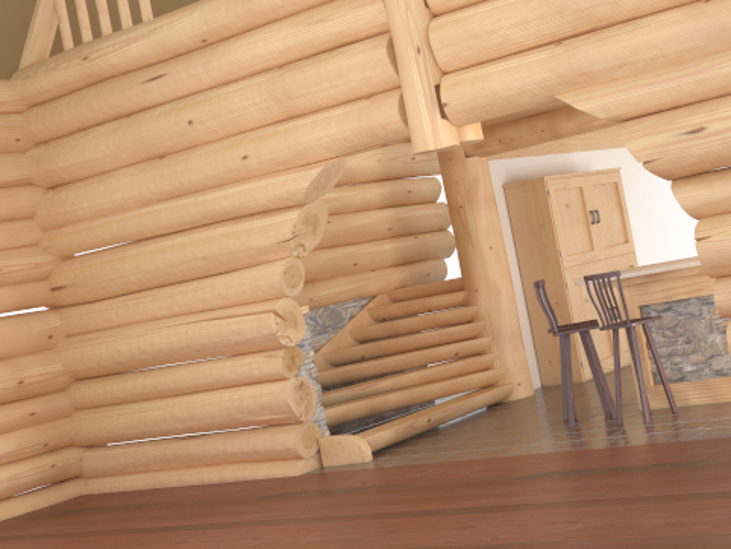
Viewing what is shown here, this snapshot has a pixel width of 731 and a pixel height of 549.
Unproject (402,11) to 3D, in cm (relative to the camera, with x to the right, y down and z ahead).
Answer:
(31, -216, 1103)

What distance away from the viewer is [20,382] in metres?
14.0

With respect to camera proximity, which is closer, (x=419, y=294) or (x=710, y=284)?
(x=710, y=284)

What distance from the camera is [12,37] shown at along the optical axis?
46.7ft

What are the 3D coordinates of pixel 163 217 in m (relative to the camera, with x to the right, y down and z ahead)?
(-1.94, -0.55, 13.30)

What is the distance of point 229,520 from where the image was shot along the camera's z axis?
35.2ft

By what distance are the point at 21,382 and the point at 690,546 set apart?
881 cm

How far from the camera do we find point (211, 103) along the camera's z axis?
12.6 metres

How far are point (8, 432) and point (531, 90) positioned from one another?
6.69 meters

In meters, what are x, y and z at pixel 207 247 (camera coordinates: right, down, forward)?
(-1.49, -0.25, 12.98)

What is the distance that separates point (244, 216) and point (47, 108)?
9.15 feet

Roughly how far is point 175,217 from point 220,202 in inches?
25.9

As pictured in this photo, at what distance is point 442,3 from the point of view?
11002mm

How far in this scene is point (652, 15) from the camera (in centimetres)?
981

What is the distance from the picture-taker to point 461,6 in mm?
10974

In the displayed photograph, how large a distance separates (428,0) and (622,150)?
7.63 metres

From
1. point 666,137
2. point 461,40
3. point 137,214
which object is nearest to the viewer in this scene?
point 666,137

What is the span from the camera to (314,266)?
1479 cm

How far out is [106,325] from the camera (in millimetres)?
14140

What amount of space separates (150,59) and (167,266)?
200cm

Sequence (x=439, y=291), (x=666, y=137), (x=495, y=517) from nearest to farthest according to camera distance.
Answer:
(x=495, y=517)
(x=666, y=137)
(x=439, y=291)

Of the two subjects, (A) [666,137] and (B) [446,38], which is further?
(B) [446,38]

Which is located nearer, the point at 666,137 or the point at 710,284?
the point at 666,137
